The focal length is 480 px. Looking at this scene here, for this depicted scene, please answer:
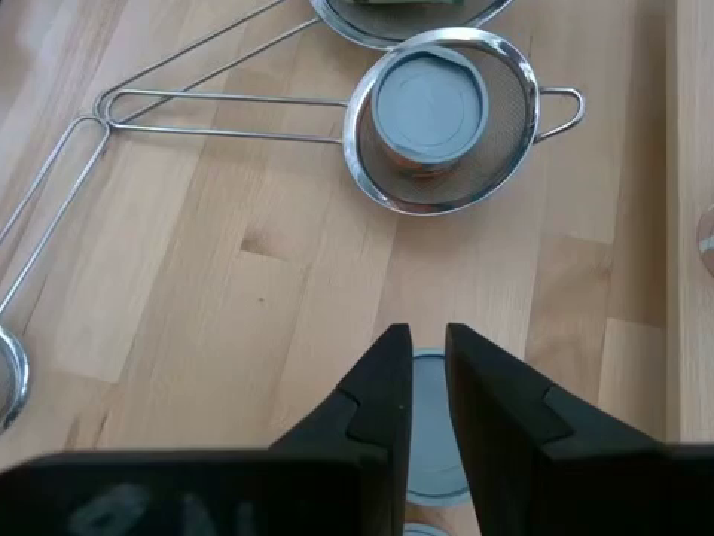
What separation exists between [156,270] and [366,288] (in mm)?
130

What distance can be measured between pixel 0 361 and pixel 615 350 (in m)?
0.35

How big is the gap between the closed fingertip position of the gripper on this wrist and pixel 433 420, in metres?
0.11

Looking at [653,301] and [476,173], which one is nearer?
[476,173]

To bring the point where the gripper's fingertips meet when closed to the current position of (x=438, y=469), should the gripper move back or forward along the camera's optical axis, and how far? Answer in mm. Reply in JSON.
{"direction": "forward", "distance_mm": 92}

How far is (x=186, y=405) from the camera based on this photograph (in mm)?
281

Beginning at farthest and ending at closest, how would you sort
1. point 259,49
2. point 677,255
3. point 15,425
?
point 259,49, point 15,425, point 677,255

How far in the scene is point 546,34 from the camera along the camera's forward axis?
34.2cm

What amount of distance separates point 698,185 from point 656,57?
0.13 meters

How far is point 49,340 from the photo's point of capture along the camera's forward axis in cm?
29.5

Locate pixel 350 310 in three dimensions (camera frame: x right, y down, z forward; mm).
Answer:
(-3, 26, 293)

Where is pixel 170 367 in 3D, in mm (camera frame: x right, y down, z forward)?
(-109, 58, 287)

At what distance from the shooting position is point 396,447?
64mm

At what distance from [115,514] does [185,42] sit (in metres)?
0.38

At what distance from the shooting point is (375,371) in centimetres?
8.0

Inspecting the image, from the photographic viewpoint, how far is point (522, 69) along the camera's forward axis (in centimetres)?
26.6

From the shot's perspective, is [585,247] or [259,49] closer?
[585,247]

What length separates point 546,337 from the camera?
28.3 cm

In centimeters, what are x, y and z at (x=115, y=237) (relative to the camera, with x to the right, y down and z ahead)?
(-15.2, -1.9, 31.1)

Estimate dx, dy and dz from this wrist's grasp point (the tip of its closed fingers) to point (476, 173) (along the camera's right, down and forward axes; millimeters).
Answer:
(49, -70, 152)

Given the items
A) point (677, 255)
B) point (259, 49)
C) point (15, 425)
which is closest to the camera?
point (677, 255)

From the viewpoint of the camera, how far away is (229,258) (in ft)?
1.00

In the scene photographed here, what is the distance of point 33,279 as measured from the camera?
0.31m

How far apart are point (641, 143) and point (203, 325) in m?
0.31

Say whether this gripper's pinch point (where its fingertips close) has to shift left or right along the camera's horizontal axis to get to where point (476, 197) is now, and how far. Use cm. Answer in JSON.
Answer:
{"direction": "right", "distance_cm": 4.9}

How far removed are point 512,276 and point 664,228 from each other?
4.18 inches

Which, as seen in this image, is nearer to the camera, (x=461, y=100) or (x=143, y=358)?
(x=461, y=100)
